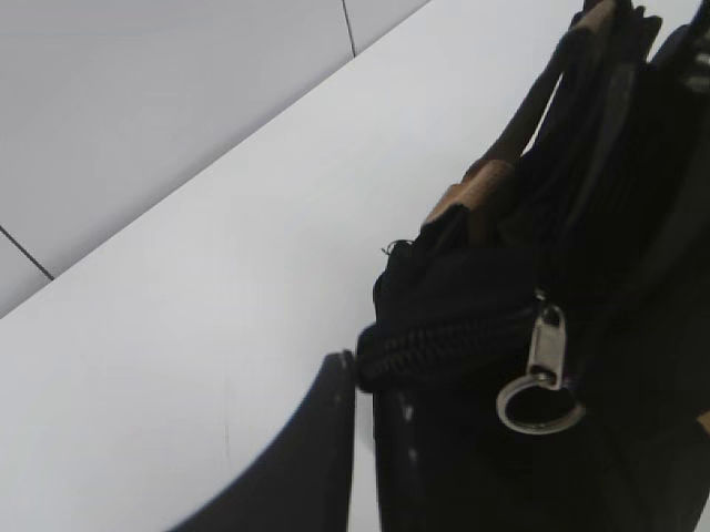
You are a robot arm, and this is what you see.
<question>What's the distance from my viewpoint to the spot at pixel (298, 214)?
Options: 29.5 cm | 45.4 cm | 19.1 cm</question>
<answer>45.4 cm</answer>
<question>Estimate the camera's range to the spot at pixel (354, 273).
Options: 4.6 cm | 19.7 cm | 40.5 cm | 9.6 cm</question>
<answer>40.5 cm</answer>
<question>Estimate the distance from the camera to the spot at pixel (412, 180).
Options: 86.1 cm | 45.2 cm</question>
<answer>45.2 cm</answer>
